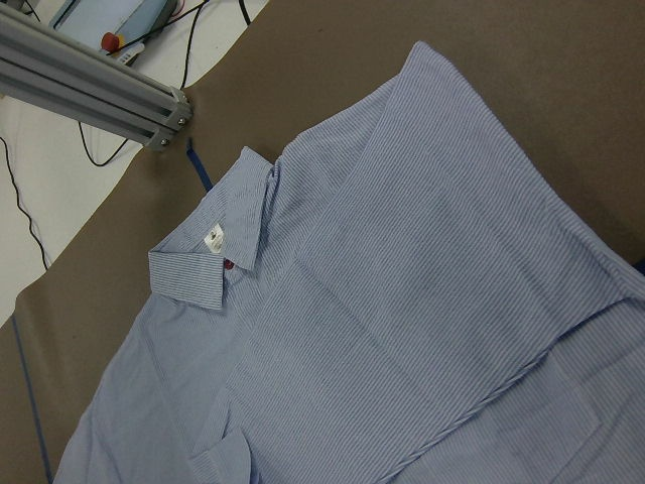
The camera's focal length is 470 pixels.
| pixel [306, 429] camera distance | 38.0cm |
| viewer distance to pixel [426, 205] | 35.0cm |
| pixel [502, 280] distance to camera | 31.4cm |
